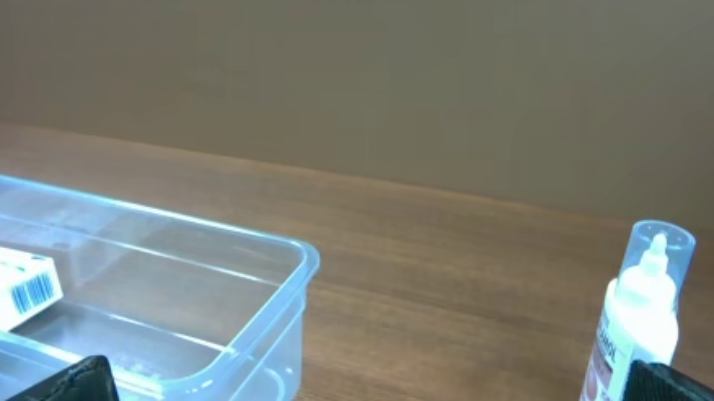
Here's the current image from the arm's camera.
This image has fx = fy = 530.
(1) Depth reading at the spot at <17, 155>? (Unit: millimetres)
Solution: About 712 mm.
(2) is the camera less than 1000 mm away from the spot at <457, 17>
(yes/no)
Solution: Yes.
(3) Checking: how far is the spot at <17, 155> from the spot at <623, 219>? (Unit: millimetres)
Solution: About 762 mm.
